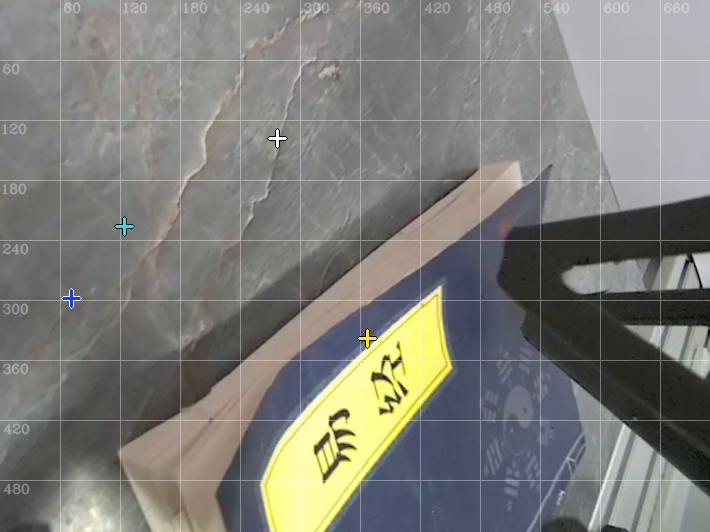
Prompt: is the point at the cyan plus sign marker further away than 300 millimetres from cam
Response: No.

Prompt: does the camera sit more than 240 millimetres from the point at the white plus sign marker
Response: No.

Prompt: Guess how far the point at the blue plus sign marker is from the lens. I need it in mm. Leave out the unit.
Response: 124

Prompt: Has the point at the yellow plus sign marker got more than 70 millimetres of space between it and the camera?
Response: Yes.

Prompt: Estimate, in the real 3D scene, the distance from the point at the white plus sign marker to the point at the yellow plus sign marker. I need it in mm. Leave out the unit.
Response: 59

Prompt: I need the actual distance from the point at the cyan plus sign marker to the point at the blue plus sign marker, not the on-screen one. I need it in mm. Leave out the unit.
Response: 20

